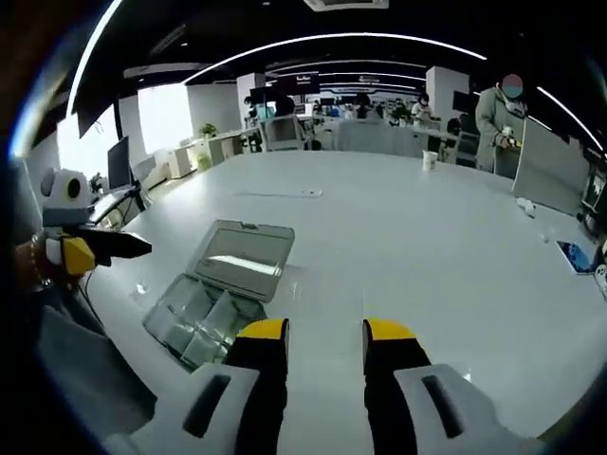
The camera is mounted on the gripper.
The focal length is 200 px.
Query: For this image, determine the depth of the spot at pixel (358, 125).
1) 0.563 meters 2) 0.317 meters 3) 1.776 meters 4) 1.000 meters
Result: 4)
Query: Which is closer to where the photo was taken from, the spot at pixel (299, 241) or the spot at pixel (204, 147)?
1) the spot at pixel (299, 241) 2) the spot at pixel (204, 147)
Result: 1)
Query: If you measured straight from the spot at pixel (293, 151) to the spot at pixel (411, 319) with a ruler, what would you get?
1) 0.751 meters 2) 1.123 meters 3) 0.502 meters
Result: 2)
Query: Guess how far the spot at pixel (293, 151) is from the lens.
1) 1.779 meters 2) 1.137 meters 3) 2.784 meters
Result: 2)
Query: The spot at pixel (443, 101) — depth?
1) 1.839 meters 2) 3.334 meters 3) 1.014 meters
Result: 2)
Query: Depth to the spot at pixel (384, 246), please.
1) 0.255 meters 2) 0.369 meters 3) 0.122 meters 4) 0.177 meters
Result: 2)
Query: Taking 0.3 meters as the threshold, is the spot at pixel (411, 319) beyond it from the camera?
1) No 2) Yes
Result: 1)
Query: Not the pixel distance, the real one: how far is the spot at pixel (384, 246) from the spot at pixel (358, 125)?
1) 0.299 meters 2) 0.894 meters 3) 0.621 meters 4) 0.431 meters
Result: 2)
